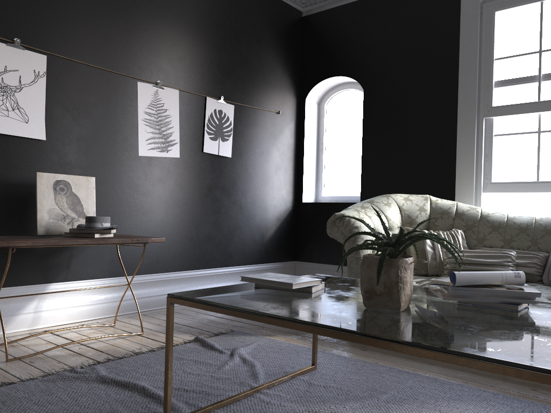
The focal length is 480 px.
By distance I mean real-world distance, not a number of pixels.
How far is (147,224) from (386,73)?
3.10 meters

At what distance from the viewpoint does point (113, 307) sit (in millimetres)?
4073

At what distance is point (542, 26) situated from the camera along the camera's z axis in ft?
14.1

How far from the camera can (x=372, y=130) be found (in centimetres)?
546

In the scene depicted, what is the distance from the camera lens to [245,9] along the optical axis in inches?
209

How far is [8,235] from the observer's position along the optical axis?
3445mm

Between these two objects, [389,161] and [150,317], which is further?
[389,161]

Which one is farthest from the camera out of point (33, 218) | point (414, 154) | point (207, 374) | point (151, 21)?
point (414, 154)

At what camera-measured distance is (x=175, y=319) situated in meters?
4.04

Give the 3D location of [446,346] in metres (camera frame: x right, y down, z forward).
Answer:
(0.46, 0.35, 1.27)

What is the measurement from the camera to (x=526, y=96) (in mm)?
4377

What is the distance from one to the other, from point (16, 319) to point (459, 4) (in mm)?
4950

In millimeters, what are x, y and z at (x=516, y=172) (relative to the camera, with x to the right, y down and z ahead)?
(2256, -404, 4470)

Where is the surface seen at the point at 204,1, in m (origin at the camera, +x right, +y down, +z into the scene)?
(-0.72, -2.17, 4.83)

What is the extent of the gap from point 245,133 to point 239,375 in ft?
10.7

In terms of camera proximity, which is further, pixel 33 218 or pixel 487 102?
pixel 487 102

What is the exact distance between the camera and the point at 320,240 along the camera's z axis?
5.88m

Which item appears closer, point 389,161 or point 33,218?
point 33,218

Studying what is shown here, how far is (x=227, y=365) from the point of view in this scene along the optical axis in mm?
2800

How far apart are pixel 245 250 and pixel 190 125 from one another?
1.53m

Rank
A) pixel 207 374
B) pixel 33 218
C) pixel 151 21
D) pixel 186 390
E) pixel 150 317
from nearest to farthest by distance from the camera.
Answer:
pixel 186 390
pixel 207 374
pixel 33 218
pixel 150 317
pixel 151 21

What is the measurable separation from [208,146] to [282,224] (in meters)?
1.51

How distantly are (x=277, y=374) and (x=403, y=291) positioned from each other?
1236 millimetres
